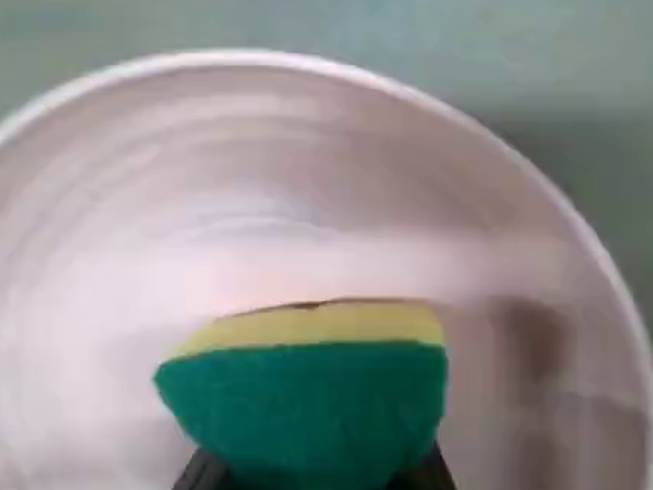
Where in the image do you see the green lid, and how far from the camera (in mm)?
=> no green lid in this image
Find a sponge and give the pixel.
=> (307, 398)
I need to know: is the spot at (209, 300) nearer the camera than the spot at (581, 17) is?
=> nope
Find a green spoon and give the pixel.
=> not in the image
